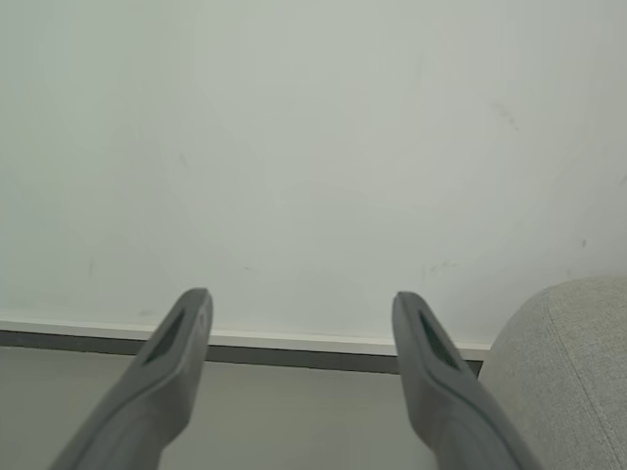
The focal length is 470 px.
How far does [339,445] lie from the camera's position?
65.2 centimetres

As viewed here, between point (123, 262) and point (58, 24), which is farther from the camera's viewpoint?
point (123, 262)

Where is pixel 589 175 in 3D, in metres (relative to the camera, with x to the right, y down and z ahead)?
(0.349, -0.075, 0.589)

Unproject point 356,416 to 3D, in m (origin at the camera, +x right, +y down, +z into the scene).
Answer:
(0.067, 0.283, 0.699)

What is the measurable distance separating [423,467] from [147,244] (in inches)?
21.06

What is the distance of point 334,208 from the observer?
665 millimetres

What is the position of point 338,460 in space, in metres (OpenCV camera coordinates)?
(0.036, 0.320, 0.631)

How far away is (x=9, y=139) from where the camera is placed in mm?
698

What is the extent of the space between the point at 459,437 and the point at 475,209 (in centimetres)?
59.8

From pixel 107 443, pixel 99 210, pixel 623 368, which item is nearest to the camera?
pixel 107 443

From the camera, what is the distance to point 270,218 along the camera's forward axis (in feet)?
2.257

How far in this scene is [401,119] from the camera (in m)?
0.597

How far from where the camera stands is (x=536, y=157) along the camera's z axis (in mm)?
590

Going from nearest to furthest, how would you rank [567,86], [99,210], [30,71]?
1. [567,86]
2. [30,71]
3. [99,210]

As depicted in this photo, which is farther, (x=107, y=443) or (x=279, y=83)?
(x=279, y=83)

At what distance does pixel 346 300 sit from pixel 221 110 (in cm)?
33.8

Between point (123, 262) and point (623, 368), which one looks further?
point (123, 262)

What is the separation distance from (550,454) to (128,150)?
630 mm

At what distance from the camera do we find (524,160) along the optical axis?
59.4 centimetres

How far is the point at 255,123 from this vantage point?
63.0 centimetres

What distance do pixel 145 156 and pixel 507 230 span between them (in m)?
0.520

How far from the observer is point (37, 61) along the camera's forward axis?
63.9 cm

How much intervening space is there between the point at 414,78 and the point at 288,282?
0.347 metres
